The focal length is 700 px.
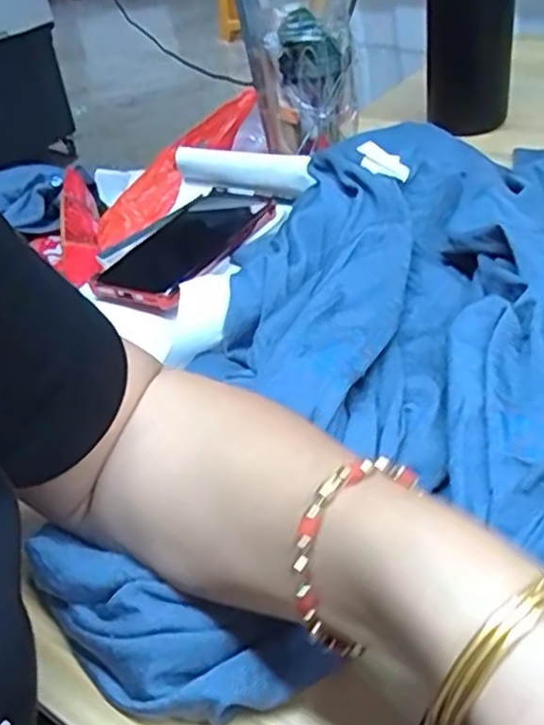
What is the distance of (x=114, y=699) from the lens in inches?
11.34

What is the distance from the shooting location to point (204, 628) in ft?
0.906

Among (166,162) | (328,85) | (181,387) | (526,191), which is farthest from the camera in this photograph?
(166,162)

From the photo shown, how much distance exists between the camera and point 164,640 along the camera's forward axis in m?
0.276

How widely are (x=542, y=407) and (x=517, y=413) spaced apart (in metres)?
0.013

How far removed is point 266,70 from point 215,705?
0.512 metres

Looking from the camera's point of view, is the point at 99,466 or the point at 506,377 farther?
the point at 506,377

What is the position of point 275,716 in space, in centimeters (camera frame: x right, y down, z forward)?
(0.1, 14.0, 27.4)

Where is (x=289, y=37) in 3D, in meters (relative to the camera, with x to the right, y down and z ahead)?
(0.014, -0.273, 0.592)

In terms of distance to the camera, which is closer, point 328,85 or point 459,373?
point 459,373

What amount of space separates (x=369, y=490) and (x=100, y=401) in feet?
0.430

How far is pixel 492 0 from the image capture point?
0.638 metres

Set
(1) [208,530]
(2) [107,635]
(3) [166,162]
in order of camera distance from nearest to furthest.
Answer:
(1) [208,530]
(2) [107,635]
(3) [166,162]

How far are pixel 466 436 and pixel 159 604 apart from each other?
0.517ft

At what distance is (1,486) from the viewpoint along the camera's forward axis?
0.231 meters

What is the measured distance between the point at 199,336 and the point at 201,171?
250 mm

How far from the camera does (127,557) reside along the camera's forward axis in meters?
0.295

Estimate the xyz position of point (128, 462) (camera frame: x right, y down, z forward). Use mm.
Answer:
(-59, 41, 287)

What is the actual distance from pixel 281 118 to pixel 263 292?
247 millimetres

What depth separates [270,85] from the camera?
2.006 ft

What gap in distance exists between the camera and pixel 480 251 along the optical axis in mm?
430

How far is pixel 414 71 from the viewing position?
1.112m
